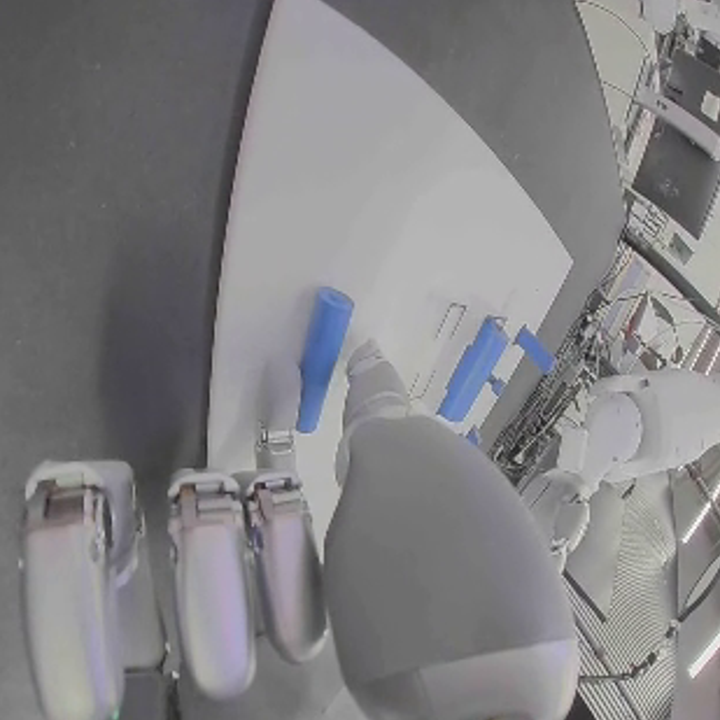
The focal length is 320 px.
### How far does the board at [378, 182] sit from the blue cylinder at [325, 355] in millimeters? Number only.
56

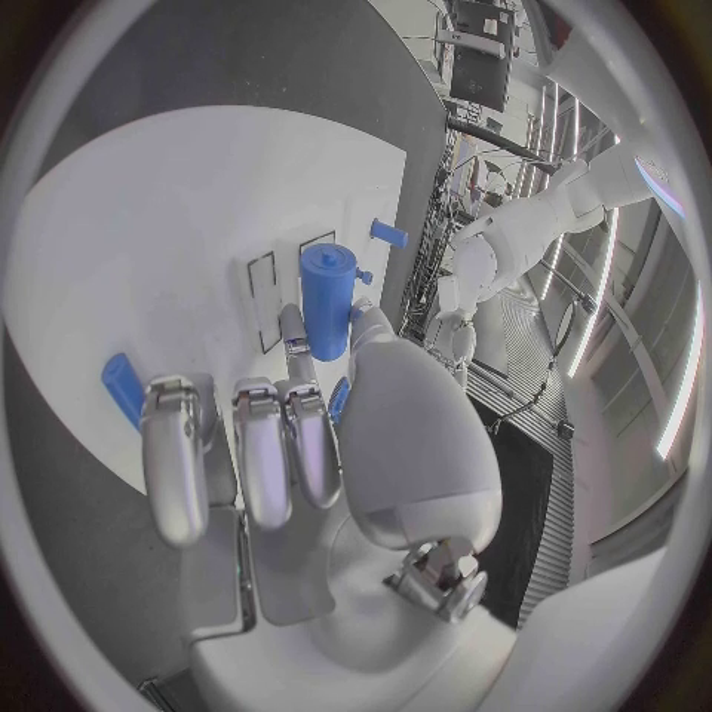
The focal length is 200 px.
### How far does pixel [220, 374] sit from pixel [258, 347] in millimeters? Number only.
33

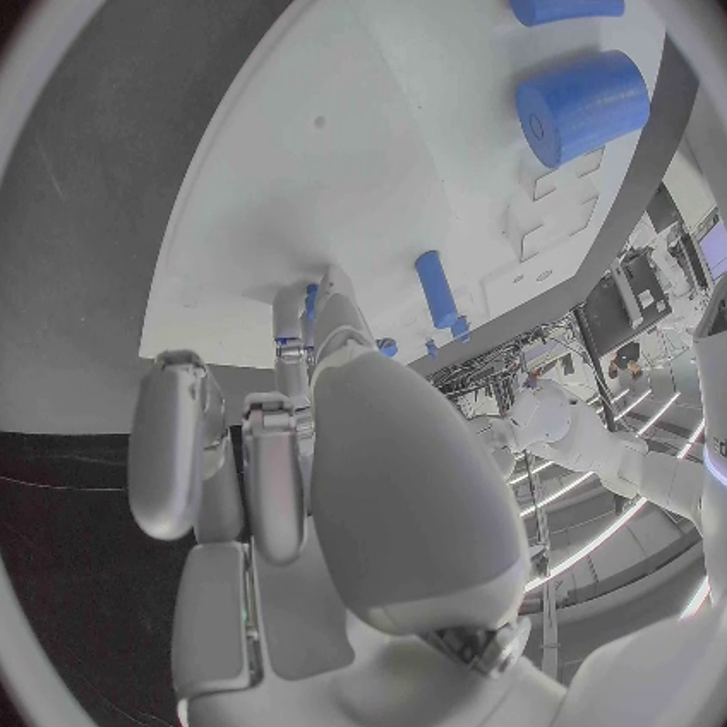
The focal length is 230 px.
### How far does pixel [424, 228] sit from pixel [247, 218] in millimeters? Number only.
95

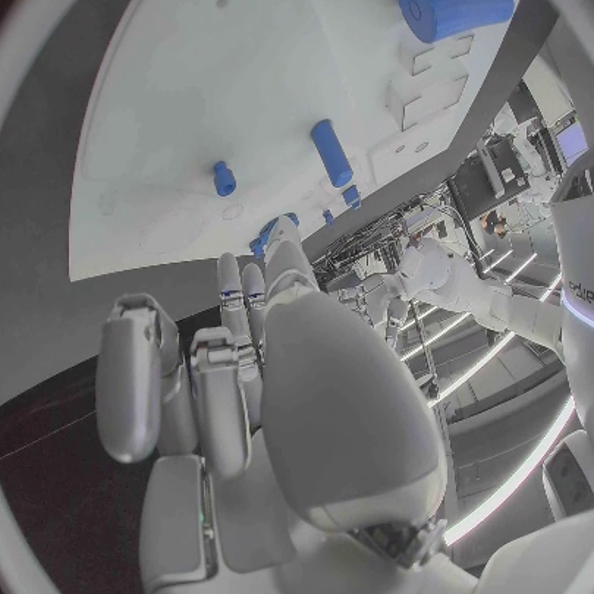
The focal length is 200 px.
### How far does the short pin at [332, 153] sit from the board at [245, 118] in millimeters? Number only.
60

